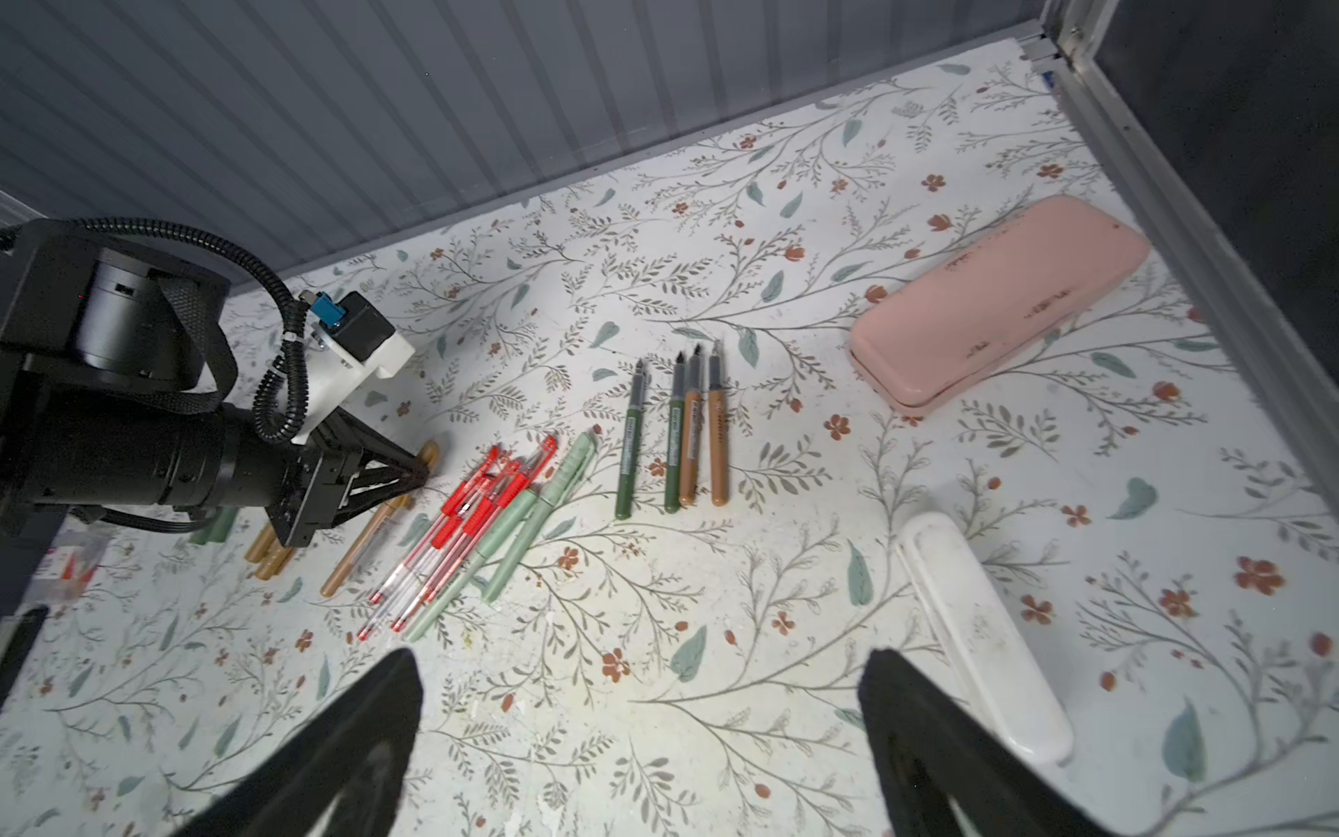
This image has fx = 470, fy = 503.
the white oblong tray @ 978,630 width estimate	3.4 cm
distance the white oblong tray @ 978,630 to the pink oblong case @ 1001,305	18.0 cm
